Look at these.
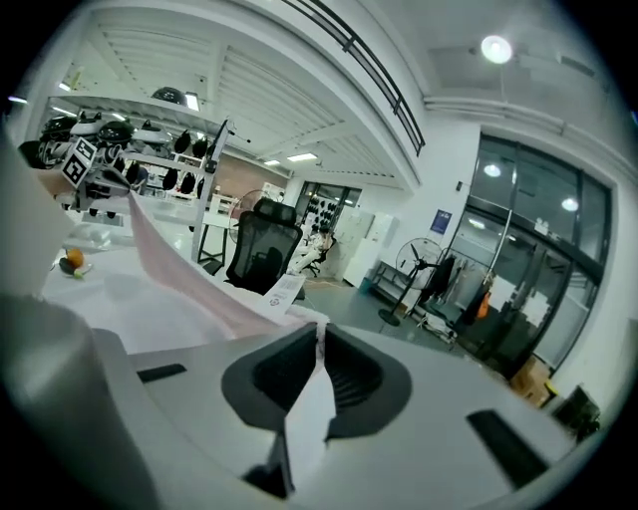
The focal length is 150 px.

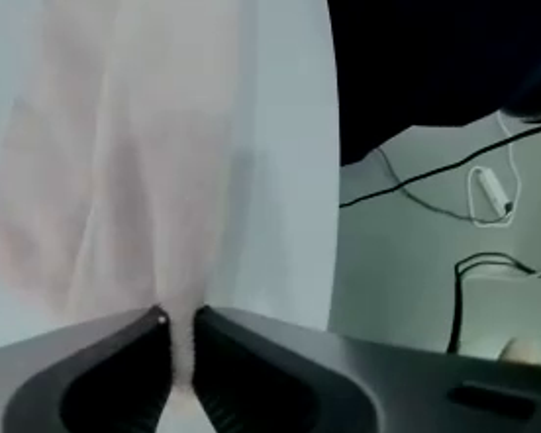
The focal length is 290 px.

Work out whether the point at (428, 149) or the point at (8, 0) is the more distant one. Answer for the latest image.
Of the point at (428, 149) and the point at (8, 0), the more remote from the camera is the point at (428, 149).

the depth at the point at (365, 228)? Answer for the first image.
Relative to the camera, the point at (365, 228) sits at a depth of 3.19 metres.

